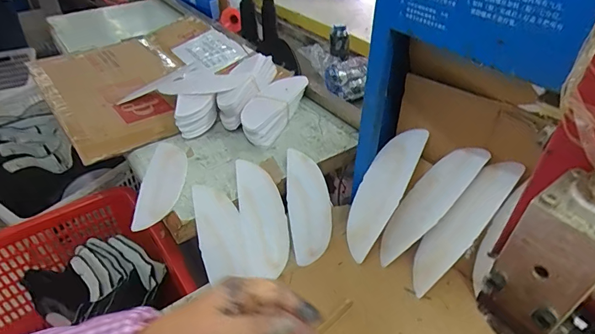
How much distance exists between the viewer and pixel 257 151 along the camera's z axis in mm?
727

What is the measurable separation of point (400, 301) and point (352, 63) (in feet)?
1.805

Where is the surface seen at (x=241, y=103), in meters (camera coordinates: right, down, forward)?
(-0.112, -0.128, 0.769)

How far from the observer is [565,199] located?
0.508 ft

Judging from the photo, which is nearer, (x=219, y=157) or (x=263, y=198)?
(x=263, y=198)

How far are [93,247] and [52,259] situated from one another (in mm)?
173

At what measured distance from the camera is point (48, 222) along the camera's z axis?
2.609 ft

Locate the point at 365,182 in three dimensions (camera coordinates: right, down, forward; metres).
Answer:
(0.109, 0.025, 0.620)

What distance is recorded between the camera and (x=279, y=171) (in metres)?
0.687

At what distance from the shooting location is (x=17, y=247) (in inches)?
31.64

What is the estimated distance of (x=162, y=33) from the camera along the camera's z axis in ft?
3.810

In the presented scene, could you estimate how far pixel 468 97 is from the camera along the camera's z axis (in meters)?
0.519

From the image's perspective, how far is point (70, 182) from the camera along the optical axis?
1.025 metres

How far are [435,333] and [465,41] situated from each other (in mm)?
366

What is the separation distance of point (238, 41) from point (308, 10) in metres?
0.252

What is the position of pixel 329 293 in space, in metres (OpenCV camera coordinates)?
(0.045, 0.179, 0.543)

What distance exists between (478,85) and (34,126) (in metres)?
1.249

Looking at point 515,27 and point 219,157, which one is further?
point 219,157

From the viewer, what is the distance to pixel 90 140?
2.535 feet

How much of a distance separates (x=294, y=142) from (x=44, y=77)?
765 mm

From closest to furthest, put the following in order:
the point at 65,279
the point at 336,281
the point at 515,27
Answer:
the point at 515,27 < the point at 336,281 < the point at 65,279

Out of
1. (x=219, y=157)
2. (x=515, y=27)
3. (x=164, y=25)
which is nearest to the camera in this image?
(x=515, y=27)

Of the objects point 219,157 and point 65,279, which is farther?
point 65,279
